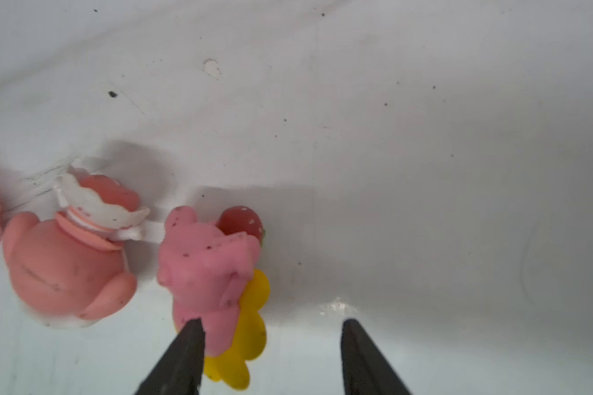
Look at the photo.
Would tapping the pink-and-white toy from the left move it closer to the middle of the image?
yes

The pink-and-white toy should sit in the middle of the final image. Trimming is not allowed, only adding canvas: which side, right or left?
left

